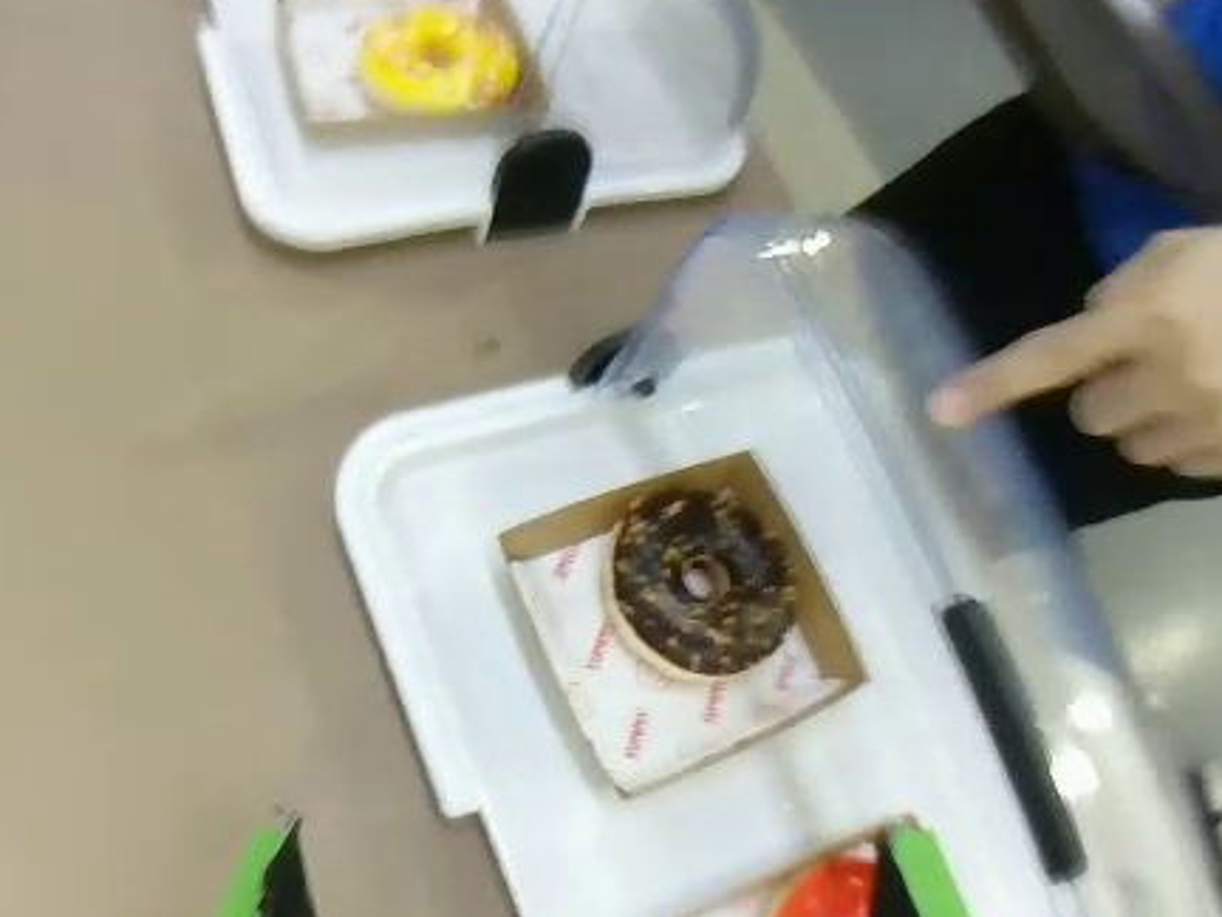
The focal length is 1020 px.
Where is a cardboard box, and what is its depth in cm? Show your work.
Location: (654, 728)
Edges: (625, 489), (743, 749)
Size in the image = sqrt((743 - 625)**2 + (749 - 489)**2) = 286 px
Real size ~ 13.5 cm
Depth = focal length * real size / size in the image = 1020 * 13.5 / 286 = 48.1 cm
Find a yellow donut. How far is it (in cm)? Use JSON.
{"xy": [434, 63], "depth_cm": 54.7}
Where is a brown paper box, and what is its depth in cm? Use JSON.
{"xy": [734, 474], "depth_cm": 50.1}
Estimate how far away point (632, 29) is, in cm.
47.8
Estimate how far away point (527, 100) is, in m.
0.56
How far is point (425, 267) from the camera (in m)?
0.53
